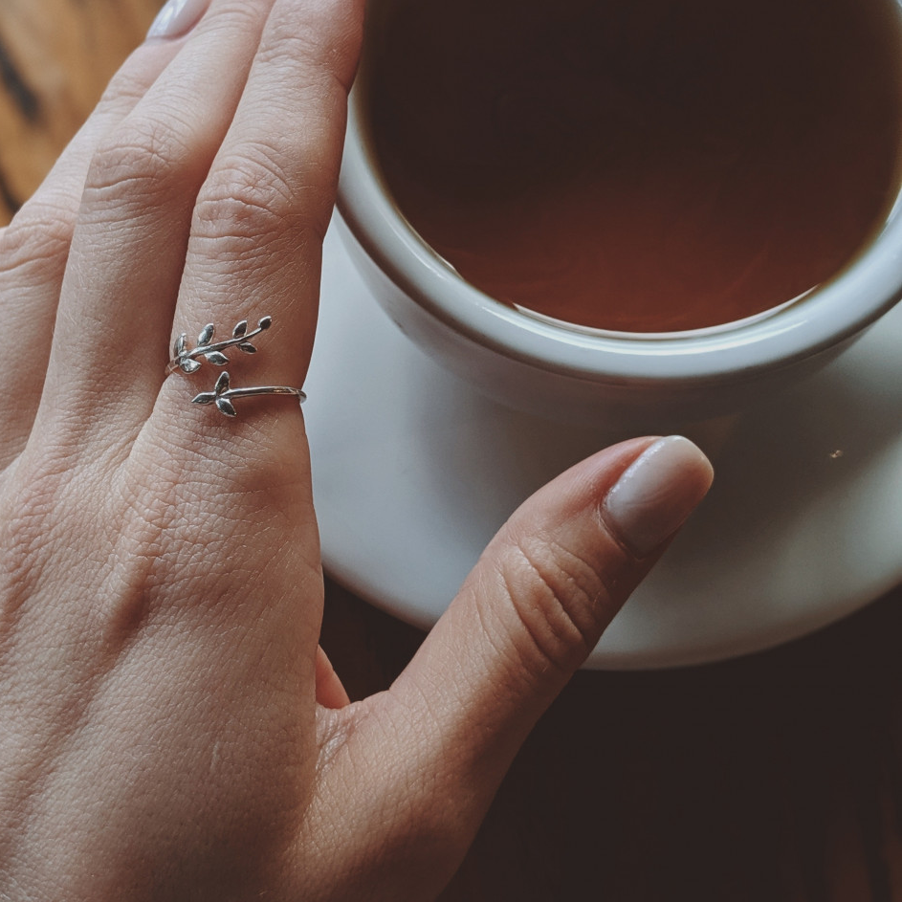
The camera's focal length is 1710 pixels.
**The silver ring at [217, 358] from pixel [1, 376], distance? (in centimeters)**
3.7 centimeters

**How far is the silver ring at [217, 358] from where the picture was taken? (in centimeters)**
21.3 centimeters

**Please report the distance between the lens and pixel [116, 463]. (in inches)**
8.6 inches

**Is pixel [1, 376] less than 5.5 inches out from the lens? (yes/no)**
no

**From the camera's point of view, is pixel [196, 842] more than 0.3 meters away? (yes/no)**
no

